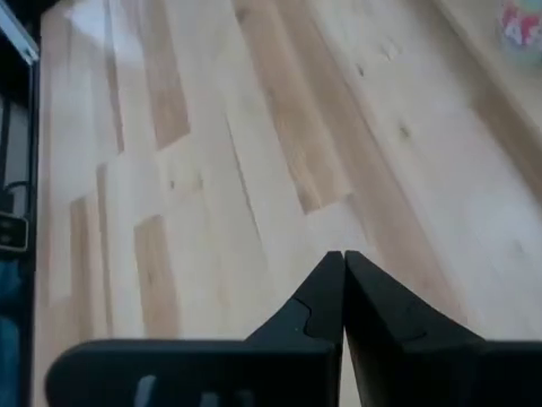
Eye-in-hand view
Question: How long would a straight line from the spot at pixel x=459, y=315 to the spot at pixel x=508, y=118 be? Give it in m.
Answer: A straight line from the spot at pixel x=459, y=315 to the spot at pixel x=508, y=118 would be 0.153 m long.

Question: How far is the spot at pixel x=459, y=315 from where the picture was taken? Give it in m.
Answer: The spot at pixel x=459, y=315 sits 0.230 m from the camera.

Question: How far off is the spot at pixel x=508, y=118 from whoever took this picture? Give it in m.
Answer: The depth of the spot at pixel x=508, y=118 is 0.259 m.

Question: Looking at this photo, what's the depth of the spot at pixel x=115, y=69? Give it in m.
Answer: The spot at pixel x=115, y=69 has a depth from the camera of 0.522 m.

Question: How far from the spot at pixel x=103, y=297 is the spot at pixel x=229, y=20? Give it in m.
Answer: The vector from the spot at pixel x=229, y=20 to the spot at pixel x=103, y=297 has a length of 0.345 m.

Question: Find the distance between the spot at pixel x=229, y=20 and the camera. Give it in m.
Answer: Seen from the camera, the spot at pixel x=229, y=20 lies at a depth of 0.452 m.

